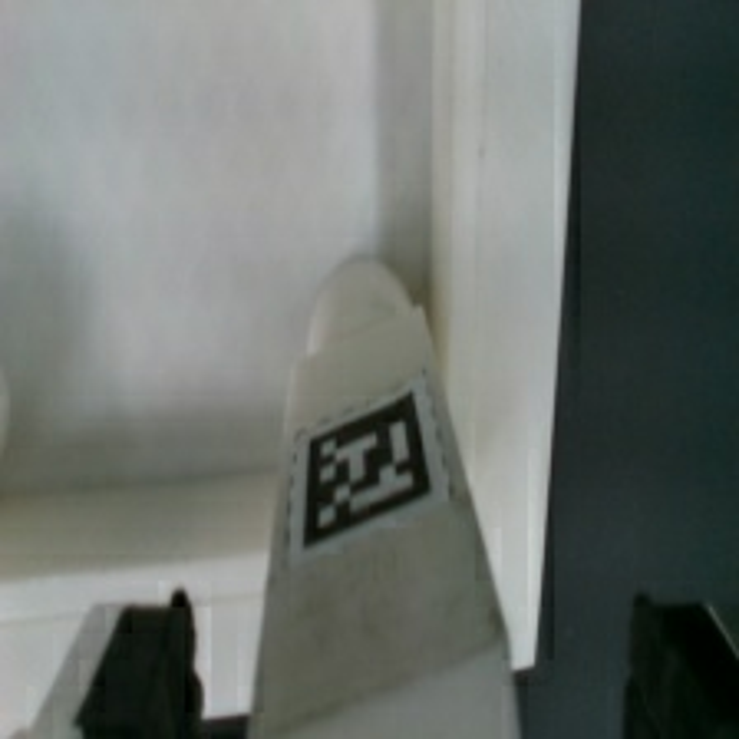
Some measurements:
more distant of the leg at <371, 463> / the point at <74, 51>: point at <74, 51>
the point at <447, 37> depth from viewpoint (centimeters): 12
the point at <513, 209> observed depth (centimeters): 12
